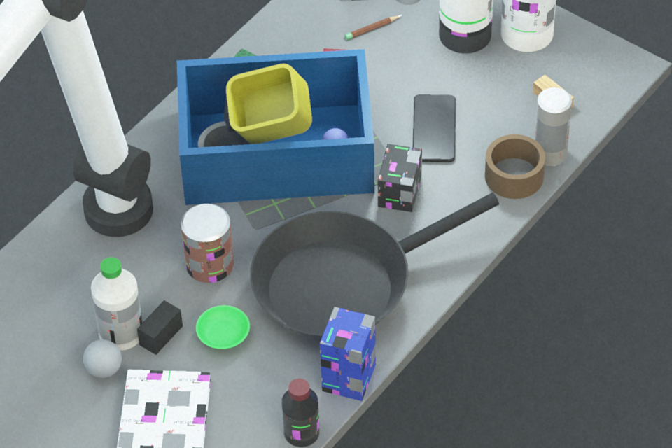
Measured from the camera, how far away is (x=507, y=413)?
402.9 cm

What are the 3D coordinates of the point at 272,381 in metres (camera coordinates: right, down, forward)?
(-0.094, 0.233, 3.314)

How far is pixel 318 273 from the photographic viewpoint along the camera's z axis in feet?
11.269

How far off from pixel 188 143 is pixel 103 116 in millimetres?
236

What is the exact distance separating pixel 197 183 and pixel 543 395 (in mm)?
896

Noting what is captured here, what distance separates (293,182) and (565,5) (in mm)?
1346

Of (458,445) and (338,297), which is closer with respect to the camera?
(338,297)

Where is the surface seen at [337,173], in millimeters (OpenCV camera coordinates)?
(3, -78, 3497)

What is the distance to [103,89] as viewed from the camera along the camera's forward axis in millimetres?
3240

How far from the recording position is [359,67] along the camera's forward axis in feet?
11.638

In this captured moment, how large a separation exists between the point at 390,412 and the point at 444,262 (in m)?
0.654

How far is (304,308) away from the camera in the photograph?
11.131 feet

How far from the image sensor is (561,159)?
11.671ft

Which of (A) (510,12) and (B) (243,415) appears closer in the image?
(B) (243,415)

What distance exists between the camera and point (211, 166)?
346.3cm

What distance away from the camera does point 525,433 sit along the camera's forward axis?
157.49 inches

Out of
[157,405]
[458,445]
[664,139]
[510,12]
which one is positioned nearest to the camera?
[157,405]
